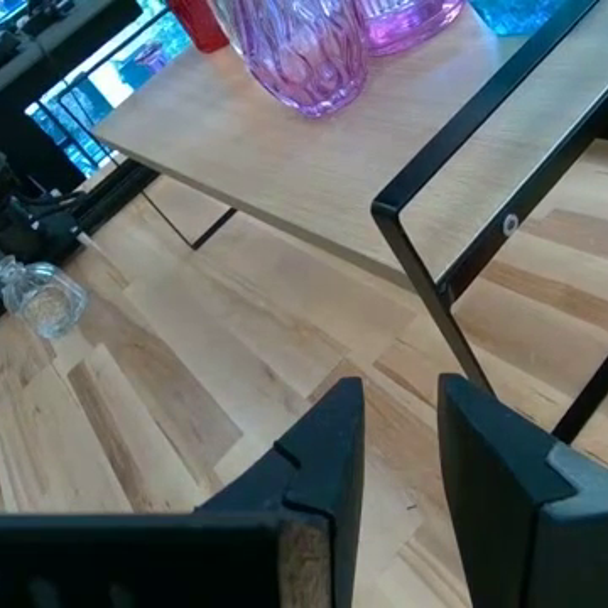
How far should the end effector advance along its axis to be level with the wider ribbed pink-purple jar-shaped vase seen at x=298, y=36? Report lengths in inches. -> about 6.7in
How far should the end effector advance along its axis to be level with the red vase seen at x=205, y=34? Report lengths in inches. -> about 15.2in
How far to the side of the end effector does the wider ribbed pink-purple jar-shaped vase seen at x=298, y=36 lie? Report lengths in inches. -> left 1.3in
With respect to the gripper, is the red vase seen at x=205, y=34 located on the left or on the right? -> left
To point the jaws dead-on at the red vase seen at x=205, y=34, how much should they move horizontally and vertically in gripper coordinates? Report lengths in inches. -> left 4.9in; up 4.1in
